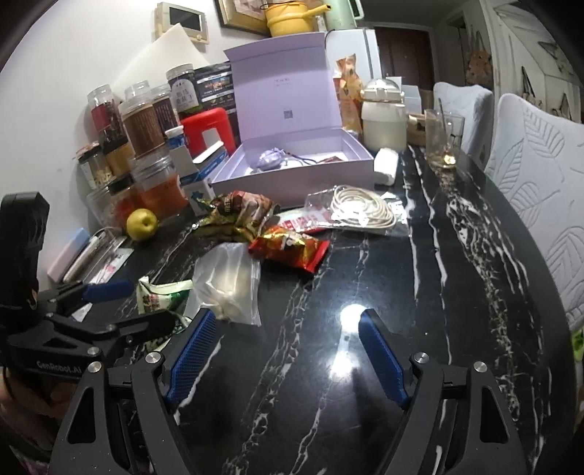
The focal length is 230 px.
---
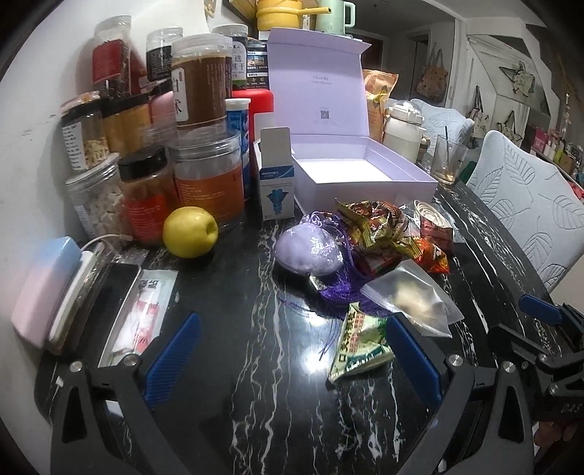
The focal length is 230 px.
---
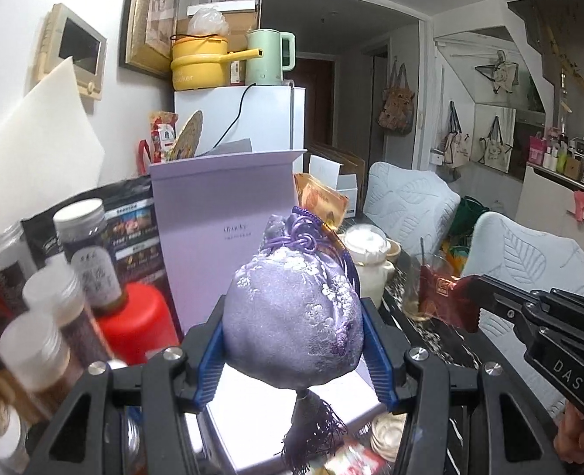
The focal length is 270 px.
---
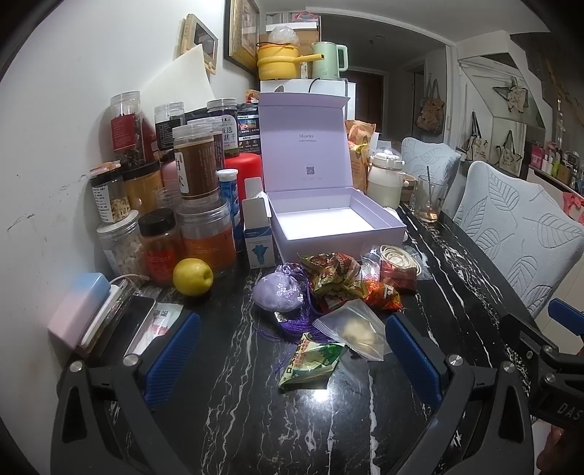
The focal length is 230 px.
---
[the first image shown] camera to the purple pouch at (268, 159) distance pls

400mm

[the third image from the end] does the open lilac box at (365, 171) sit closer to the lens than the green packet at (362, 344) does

No

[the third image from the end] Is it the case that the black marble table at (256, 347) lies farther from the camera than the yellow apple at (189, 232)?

No

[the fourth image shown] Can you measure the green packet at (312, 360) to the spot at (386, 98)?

4181mm

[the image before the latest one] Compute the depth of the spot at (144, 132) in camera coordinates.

761mm

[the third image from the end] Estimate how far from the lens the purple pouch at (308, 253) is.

199mm

